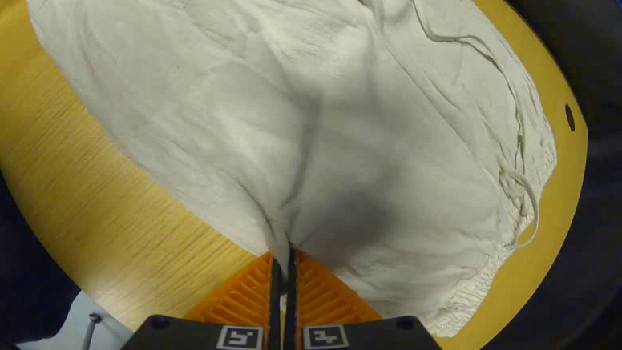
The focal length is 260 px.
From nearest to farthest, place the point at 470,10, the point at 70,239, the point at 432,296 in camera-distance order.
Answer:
1. the point at 70,239
2. the point at 432,296
3. the point at 470,10

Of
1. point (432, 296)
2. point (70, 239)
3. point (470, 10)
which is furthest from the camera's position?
point (470, 10)

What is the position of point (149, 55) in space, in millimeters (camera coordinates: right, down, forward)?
(-99, -83, 123)

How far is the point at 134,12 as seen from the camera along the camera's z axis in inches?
4.61

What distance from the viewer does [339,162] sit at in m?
0.14

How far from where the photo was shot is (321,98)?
0.14 m

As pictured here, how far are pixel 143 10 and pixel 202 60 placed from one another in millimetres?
76

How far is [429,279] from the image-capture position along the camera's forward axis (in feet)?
0.52

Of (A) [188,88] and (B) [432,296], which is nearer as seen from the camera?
(A) [188,88]

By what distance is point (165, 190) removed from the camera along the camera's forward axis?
0.13 meters

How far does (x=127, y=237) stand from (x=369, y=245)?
14.5 centimetres

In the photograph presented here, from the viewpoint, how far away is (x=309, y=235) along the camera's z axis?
140mm

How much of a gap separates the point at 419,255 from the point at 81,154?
23.2 cm

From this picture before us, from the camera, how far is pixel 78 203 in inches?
4.54

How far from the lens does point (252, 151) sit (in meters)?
0.14

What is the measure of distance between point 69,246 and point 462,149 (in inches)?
11.43

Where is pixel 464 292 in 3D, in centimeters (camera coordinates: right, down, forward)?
(12.5, 10.9, 16.0)

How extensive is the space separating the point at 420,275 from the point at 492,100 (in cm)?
17.8

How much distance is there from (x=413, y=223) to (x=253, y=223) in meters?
0.10

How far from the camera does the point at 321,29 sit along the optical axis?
0.14 metres

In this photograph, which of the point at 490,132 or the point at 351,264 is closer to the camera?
the point at 351,264

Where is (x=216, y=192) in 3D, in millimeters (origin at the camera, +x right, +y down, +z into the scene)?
(-51, 12, 134)

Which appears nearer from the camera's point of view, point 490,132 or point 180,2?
point 180,2
